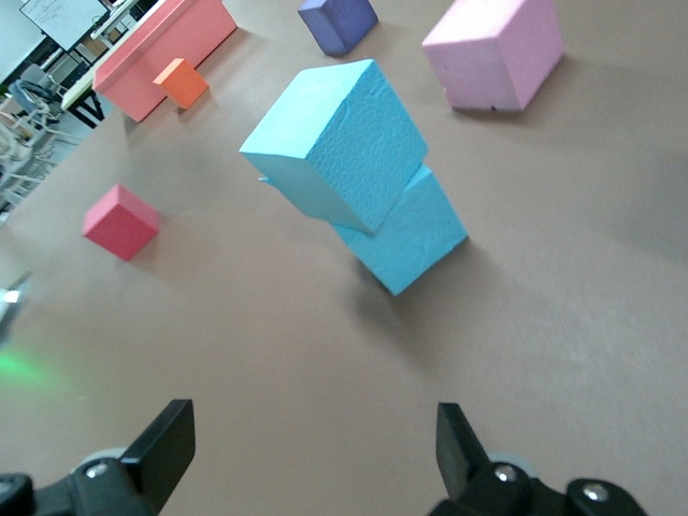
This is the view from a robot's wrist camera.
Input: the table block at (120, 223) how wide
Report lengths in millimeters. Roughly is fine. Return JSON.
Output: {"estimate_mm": 84}
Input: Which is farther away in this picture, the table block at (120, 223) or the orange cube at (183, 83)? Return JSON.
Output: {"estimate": "orange cube"}
